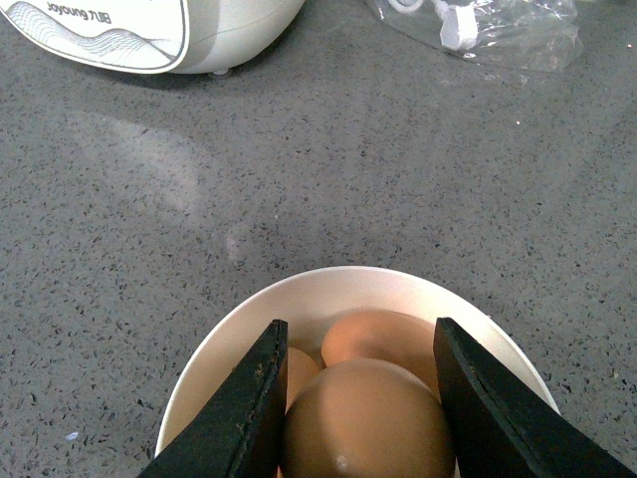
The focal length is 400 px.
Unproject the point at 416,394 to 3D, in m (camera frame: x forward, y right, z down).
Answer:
(0.083, 0.020, 0.032)

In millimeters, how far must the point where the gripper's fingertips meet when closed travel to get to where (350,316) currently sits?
45

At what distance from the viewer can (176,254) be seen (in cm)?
20.6

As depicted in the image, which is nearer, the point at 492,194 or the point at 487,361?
the point at 487,361

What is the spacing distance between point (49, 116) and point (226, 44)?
13.4cm

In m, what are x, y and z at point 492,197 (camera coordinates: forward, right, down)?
(0.235, 0.103, -0.028)

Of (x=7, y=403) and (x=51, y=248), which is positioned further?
(x=51, y=248)

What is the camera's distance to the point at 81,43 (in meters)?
0.260

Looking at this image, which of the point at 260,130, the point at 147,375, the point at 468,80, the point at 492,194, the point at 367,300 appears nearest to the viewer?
the point at 367,300

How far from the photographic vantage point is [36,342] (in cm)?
17.7

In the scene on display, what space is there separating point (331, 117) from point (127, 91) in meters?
0.154

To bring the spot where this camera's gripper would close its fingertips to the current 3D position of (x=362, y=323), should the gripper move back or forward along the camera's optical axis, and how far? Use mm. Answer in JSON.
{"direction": "forward", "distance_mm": 40}

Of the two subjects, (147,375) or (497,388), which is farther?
(147,375)

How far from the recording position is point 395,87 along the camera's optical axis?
11.90 inches

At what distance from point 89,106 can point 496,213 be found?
0.931ft

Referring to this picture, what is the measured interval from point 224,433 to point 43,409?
0.142 m

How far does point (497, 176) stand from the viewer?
246 mm

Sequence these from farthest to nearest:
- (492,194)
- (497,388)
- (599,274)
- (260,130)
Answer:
(260,130), (492,194), (599,274), (497,388)

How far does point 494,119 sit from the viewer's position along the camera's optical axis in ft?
0.919

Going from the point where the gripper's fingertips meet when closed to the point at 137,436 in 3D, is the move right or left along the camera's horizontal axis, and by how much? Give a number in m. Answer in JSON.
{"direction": "left", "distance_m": 0.080}

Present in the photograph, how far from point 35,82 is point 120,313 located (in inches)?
8.92

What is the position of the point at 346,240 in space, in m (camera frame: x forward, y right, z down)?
(0.214, 0.015, -0.002)

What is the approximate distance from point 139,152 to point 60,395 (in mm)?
151

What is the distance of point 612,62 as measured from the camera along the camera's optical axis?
33.0 cm

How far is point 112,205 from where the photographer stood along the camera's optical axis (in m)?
0.225

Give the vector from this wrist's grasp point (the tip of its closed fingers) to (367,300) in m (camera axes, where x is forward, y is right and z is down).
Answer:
(0.046, 0.010, -0.002)

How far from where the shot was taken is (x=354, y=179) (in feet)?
0.792
